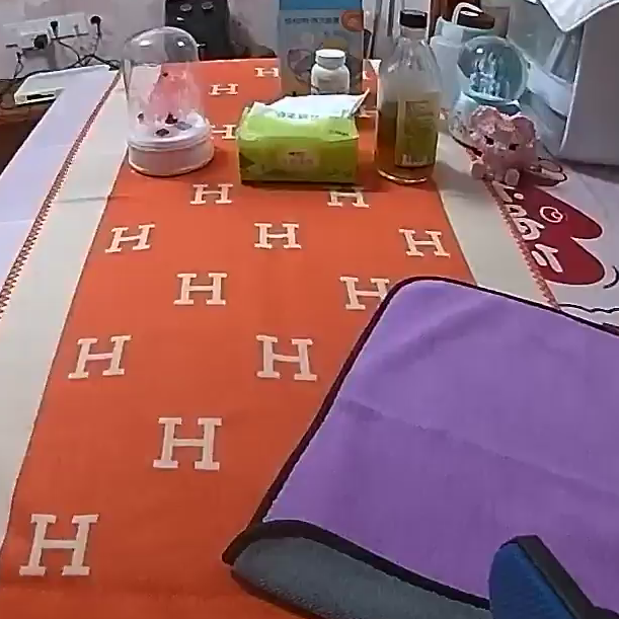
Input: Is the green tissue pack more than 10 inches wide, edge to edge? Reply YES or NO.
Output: NO
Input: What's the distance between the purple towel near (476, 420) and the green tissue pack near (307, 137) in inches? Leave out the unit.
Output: 15.0
